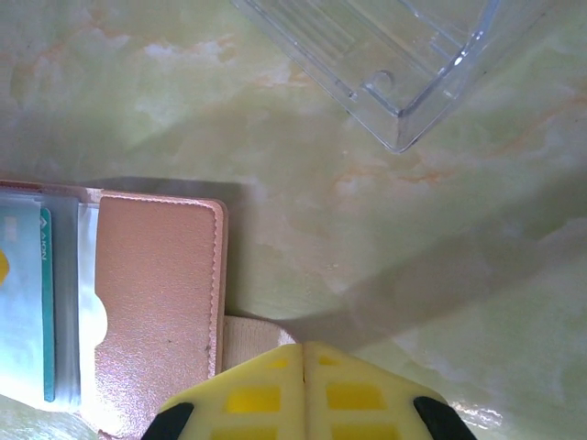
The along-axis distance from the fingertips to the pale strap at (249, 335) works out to 3.1 centimetres.
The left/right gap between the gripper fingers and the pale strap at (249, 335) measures 1.9 centimetres left.
